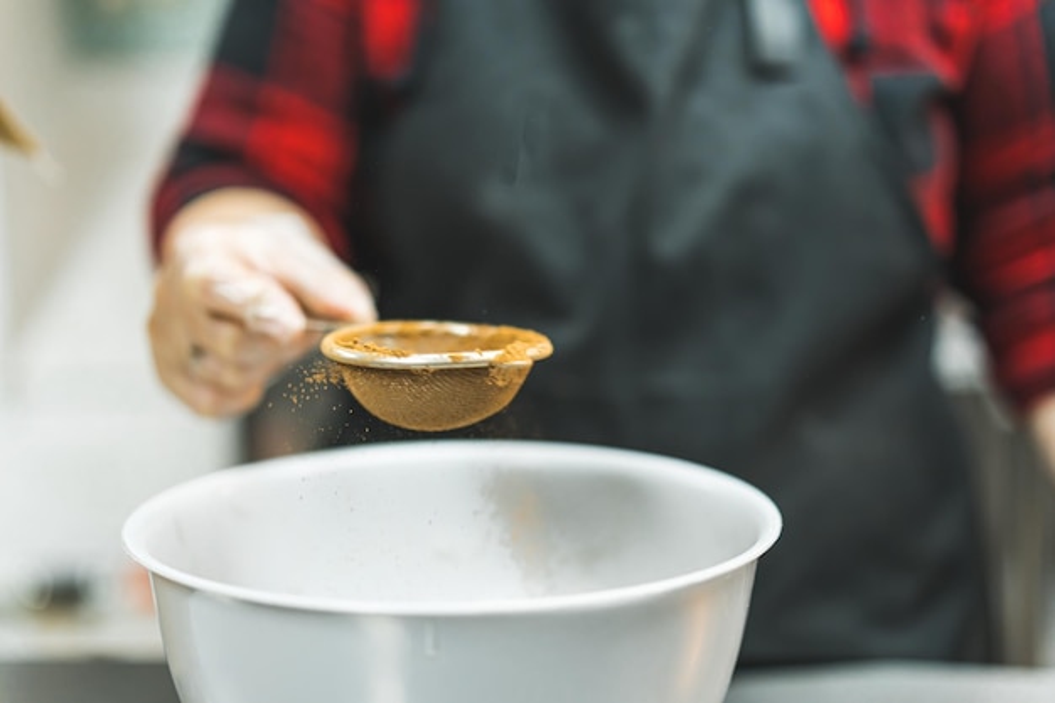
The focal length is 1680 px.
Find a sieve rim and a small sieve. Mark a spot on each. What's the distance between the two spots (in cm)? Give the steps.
Sieve rim: at (433, 359), depth ~ 59.0 cm
Small sieve: at (433, 370), depth ~ 59.3 cm
Difference across the image ~ 0.4 cm
Depth difference = 59.3 - 59.0 = 0.3 cm
Straight-line distance = sqrt(difference across the image**2 + depth difference**2) = sqrt(0.4**2 + 0.3**2) = 0.5 cm
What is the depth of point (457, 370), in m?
0.59
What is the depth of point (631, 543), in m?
0.66
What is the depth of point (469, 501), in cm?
65.1
